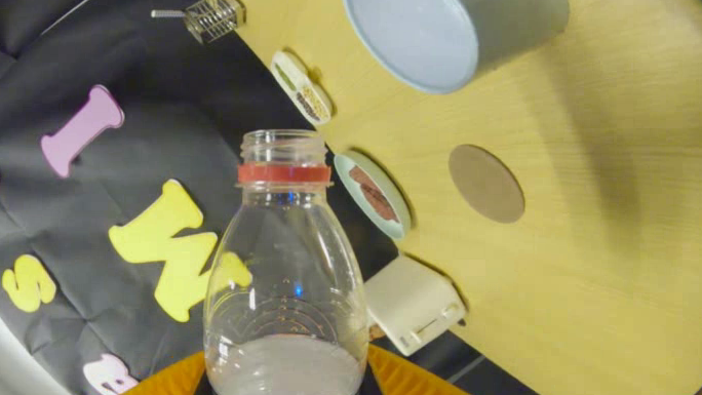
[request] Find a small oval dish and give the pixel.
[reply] (301, 86)
